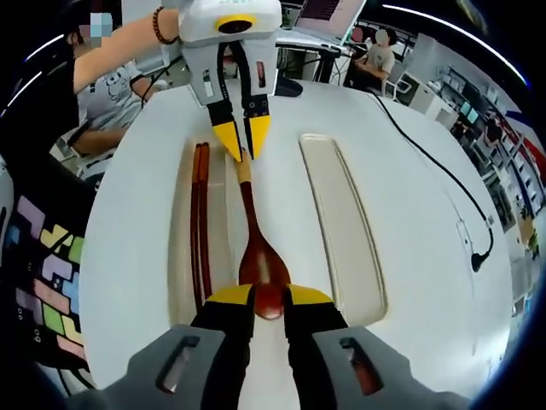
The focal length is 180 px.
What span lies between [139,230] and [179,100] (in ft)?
0.922

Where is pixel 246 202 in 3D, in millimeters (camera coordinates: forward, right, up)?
(175, -23, 1)

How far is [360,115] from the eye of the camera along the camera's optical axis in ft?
1.026

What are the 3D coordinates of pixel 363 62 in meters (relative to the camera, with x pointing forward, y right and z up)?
(1.315, 1.003, 1.545)

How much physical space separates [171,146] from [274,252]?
19.5cm

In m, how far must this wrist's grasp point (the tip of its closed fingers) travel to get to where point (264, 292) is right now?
0.023

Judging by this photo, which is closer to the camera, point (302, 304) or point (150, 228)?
point (302, 304)

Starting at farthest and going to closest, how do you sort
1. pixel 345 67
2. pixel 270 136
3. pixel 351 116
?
pixel 345 67 → pixel 351 116 → pixel 270 136

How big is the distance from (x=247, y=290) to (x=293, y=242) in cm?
7.1

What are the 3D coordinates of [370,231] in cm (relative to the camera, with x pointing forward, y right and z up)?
(16.9, 10.5, -2.9)

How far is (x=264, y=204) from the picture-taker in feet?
0.583

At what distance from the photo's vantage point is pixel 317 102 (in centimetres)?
31.1

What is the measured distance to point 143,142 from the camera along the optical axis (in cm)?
21.6

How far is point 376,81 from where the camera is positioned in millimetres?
1387

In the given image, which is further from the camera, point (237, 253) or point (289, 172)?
point (289, 172)

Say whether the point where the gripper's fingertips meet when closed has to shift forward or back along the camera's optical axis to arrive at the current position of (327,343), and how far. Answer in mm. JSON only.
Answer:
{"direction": "back", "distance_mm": 80}

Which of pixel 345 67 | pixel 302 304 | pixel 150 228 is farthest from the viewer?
pixel 345 67

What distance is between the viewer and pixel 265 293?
5.16 inches

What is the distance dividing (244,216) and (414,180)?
0.902 ft

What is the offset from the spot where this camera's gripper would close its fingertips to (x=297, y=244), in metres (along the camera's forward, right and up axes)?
(0.031, 0.012, 0.019)

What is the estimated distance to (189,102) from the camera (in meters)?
0.280

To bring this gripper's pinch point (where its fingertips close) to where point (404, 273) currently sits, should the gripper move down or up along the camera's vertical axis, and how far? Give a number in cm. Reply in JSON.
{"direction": "down", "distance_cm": 2.2}

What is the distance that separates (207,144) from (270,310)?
0.195m

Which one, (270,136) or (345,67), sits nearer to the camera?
(270,136)

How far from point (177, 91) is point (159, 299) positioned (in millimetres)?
410

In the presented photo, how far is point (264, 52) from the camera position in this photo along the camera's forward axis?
0.122 m

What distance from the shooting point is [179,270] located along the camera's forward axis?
134 mm
